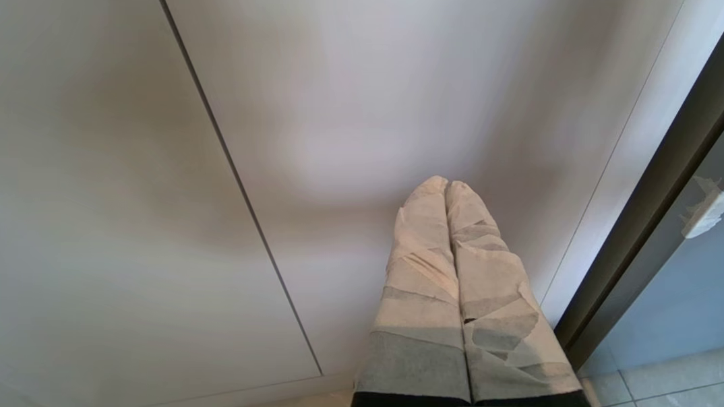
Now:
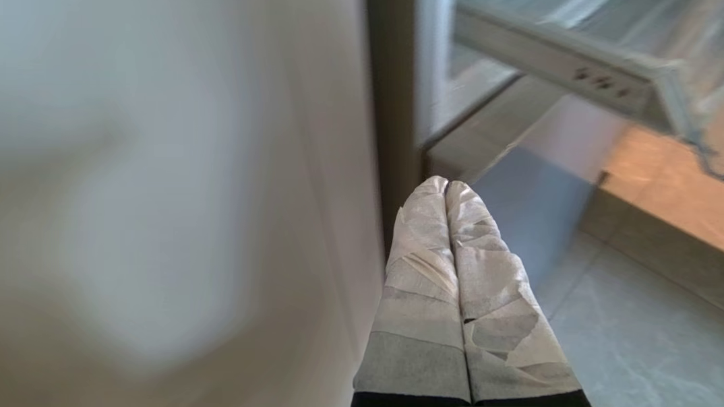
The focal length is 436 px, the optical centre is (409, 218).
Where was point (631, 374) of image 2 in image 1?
out of view
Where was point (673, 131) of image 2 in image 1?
out of view
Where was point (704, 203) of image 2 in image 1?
out of view
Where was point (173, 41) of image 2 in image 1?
out of view
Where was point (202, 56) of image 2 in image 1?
out of view
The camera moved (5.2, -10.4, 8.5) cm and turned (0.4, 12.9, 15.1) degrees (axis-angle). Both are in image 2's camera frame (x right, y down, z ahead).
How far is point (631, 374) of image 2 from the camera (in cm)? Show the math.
Same point in image 1: out of view, so can't triangulate
Depth ≈ 103.8 cm
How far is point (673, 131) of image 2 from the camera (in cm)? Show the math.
Same point in image 1: out of view, so can't triangulate
Depth ≈ 31.3 cm
